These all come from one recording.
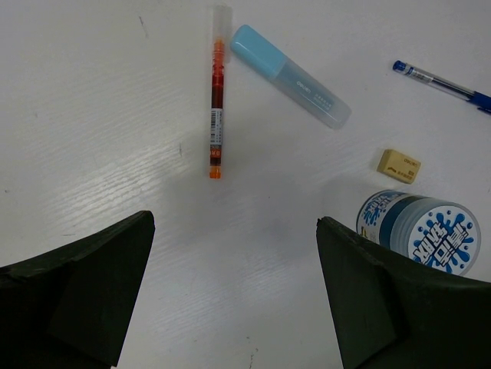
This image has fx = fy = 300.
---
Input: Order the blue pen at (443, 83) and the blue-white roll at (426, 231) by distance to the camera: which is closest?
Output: blue-white roll
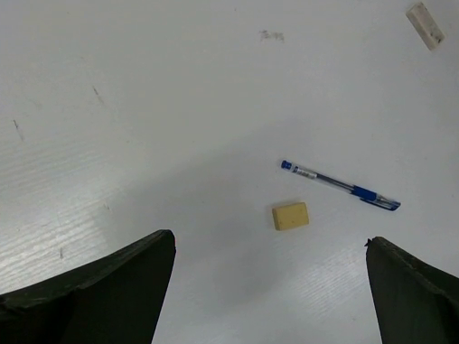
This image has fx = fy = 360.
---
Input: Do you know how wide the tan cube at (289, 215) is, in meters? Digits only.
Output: 0.025
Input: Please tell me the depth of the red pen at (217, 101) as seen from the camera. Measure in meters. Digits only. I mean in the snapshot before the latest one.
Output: 0.247
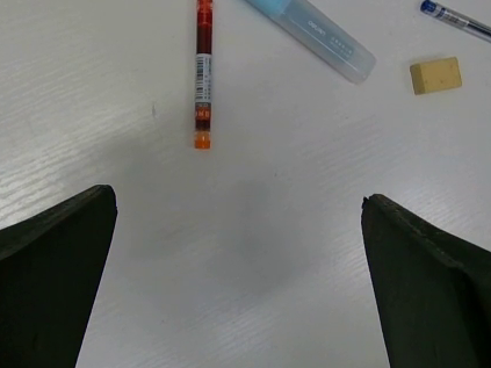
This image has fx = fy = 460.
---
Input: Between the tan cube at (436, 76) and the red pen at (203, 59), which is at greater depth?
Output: tan cube
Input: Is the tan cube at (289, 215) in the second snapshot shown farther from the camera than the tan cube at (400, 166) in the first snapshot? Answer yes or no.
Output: yes
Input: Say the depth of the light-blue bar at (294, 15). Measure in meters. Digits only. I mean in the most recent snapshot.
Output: 0.290
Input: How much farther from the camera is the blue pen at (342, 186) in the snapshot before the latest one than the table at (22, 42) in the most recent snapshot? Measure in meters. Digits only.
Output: 0.124
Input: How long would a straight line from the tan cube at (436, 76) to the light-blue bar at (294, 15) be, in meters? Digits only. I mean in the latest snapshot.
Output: 0.112
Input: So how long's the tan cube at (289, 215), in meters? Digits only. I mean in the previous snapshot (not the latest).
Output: 0.036
